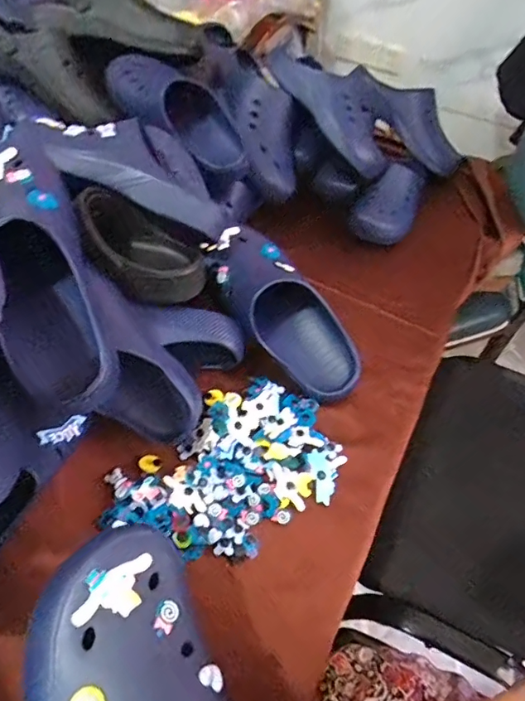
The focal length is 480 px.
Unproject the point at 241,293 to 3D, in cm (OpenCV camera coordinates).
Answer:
(-2.8, -7.6, 64.4)

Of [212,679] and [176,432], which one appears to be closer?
[212,679]

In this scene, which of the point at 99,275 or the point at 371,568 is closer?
the point at 99,275

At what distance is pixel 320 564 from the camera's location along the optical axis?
0.556 metres

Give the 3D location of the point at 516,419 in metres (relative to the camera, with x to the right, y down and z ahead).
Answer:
(0.496, 0.135, 0.933)

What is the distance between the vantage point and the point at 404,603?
713 mm

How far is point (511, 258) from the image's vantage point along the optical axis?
1019mm

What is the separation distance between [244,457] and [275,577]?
0.135 metres

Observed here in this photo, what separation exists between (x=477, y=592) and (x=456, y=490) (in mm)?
170

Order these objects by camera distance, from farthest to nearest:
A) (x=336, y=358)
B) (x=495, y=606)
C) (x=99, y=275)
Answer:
1. (x=495, y=606)
2. (x=336, y=358)
3. (x=99, y=275)

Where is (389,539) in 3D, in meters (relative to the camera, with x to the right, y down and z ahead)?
(0.201, 0.300, 0.758)

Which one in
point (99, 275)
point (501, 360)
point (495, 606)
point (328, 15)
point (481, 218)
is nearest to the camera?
point (99, 275)

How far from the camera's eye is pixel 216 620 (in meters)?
0.513

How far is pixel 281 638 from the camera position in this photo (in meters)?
0.504

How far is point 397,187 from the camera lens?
0.892 meters

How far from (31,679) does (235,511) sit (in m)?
0.250

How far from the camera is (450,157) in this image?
1002mm

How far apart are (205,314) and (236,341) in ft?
0.173

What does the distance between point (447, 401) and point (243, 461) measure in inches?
21.12

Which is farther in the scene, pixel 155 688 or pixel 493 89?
pixel 493 89

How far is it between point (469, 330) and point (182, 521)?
0.855 metres

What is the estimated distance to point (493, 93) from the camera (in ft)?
5.988

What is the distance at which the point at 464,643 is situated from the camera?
67.7cm
